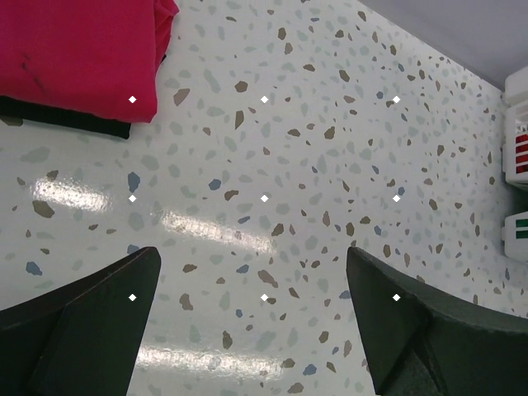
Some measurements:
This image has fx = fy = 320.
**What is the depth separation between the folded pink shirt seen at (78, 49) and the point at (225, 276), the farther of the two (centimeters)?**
around 8.5cm

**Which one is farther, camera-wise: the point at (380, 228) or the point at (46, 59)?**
the point at (380, 228)

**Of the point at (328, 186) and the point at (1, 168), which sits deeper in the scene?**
the point at (328, 186)

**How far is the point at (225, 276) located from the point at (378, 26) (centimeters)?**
around 47.8cm

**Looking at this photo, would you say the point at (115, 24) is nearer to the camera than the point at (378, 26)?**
yes

